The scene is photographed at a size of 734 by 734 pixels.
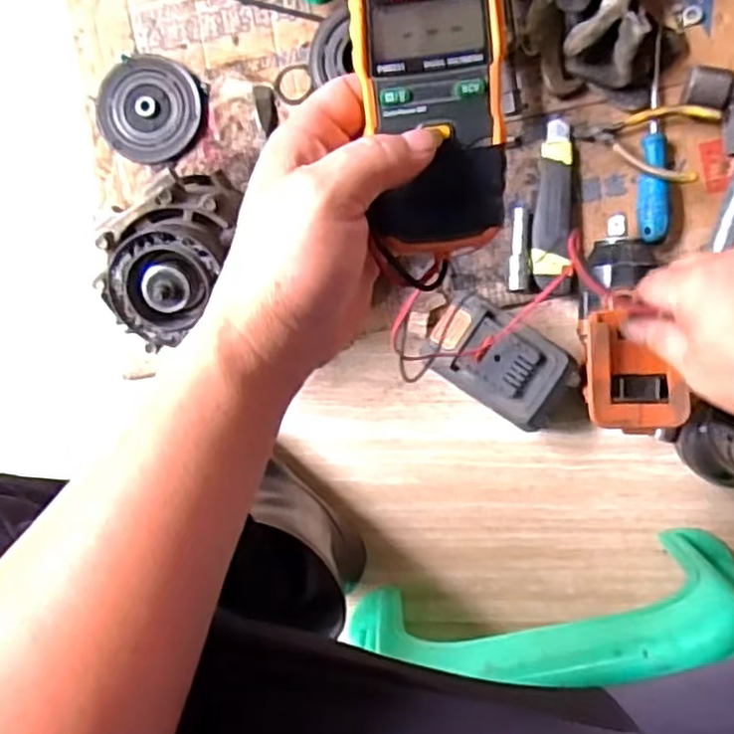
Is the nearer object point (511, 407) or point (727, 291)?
point (727, 291)

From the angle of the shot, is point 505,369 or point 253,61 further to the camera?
point 253,61

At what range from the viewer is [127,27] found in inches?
28.72

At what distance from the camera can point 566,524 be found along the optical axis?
2.175 ft

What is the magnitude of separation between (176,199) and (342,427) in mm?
273

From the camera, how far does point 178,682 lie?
26.1 cm

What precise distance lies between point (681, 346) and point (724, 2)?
460 millimetres

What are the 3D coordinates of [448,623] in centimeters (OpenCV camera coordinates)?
(7.7, 24.3, 67.1)

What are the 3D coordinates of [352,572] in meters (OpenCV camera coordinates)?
(-0.013, 0.185, 0.637)

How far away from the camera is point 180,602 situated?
0.254 m

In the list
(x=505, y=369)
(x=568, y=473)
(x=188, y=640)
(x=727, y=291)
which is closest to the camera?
(x=188, y=640)

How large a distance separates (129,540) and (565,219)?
523 millimetres

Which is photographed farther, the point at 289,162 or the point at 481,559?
the point at 481,559

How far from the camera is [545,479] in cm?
66.9

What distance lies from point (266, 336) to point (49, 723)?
0.470 feet

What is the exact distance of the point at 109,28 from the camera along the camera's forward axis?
0.731 meters

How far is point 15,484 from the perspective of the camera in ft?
1.106

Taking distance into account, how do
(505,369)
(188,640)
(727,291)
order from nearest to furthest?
1. (188,640)
2. (727,291)
3. (505,369)

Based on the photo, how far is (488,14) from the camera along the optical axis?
0.896ft

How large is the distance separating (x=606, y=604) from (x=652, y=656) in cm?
21.5

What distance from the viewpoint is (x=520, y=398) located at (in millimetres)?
600

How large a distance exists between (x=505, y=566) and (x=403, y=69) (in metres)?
0.507

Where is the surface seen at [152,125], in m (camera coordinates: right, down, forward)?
(-0.215, -0.242, 0.712)
